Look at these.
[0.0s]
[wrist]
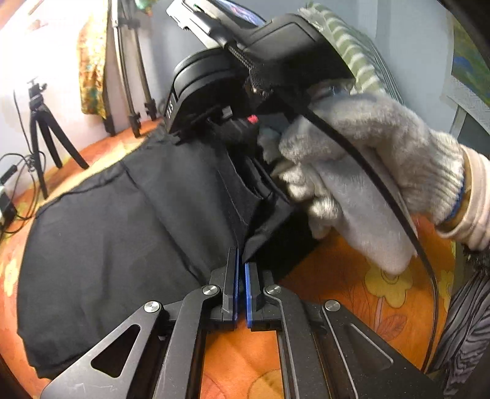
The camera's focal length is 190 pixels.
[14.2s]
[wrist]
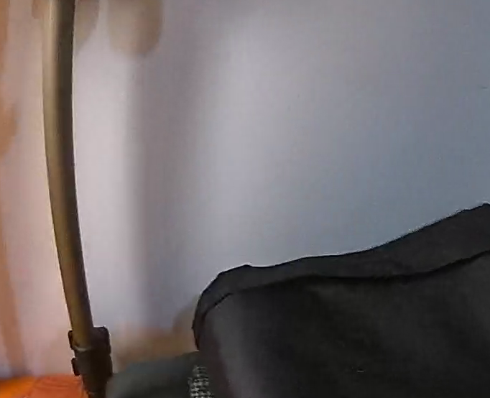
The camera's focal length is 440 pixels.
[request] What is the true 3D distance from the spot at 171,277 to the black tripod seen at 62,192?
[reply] 10.1 centimeters
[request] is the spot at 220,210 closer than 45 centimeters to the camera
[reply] Yes
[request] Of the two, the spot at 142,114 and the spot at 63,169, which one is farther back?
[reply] The spot at 142,114
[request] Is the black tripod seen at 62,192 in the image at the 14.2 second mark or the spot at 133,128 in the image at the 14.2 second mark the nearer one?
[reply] The black tripod seen at 62,192 in the image at the 14.2 second mark
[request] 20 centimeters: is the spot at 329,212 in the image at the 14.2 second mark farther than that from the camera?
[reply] Yes
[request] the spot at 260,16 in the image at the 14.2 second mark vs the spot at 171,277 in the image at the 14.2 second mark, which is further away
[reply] The spot at 171,277 in the image at the 14.2 second mark
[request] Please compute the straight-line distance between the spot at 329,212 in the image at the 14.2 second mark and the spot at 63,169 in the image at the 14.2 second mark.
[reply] 16.4 centimeters
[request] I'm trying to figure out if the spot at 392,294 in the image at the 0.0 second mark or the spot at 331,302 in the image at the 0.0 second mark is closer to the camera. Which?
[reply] The spot at 331,302 in the image at the 0.0 second mark
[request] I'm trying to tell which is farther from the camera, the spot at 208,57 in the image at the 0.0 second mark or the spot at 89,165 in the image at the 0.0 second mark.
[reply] The spot at 89,165 in the image at the 0.0 second mark
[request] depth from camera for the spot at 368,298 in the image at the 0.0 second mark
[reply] 12.6 centimeters
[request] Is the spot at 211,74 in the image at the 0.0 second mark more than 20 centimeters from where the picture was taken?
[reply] No
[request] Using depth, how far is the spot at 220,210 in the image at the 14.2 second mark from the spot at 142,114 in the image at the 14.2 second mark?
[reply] 7.4 centimeters
